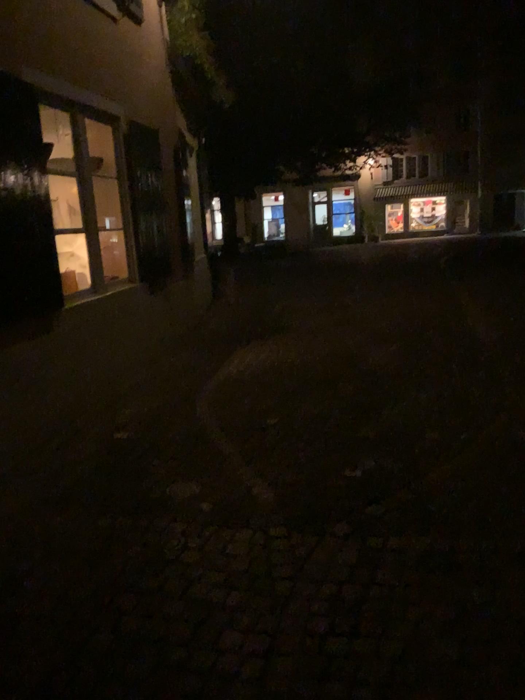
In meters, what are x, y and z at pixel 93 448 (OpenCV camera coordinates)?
(-1.07, 0.67, 3.71)

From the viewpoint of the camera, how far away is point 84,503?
119 inches

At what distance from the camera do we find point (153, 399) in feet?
15.0

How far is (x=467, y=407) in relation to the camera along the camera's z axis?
4.03 m

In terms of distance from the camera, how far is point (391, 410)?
161 inches

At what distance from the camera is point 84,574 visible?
2.45 m

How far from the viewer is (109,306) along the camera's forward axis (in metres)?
4.84

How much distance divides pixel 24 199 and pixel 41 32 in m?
1.22

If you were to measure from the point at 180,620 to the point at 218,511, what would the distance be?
77 centimetres

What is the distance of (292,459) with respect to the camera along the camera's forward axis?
3455 millimetres

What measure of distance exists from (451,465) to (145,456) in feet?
5.87

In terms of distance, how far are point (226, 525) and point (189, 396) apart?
1.95 metres

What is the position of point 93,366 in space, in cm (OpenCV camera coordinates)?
(-131, 19, 453)

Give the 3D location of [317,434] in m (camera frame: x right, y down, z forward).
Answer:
(0.36, 0.60, 3.78)

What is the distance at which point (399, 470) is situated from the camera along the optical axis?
3.20 m

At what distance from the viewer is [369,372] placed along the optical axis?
4957 millimetres
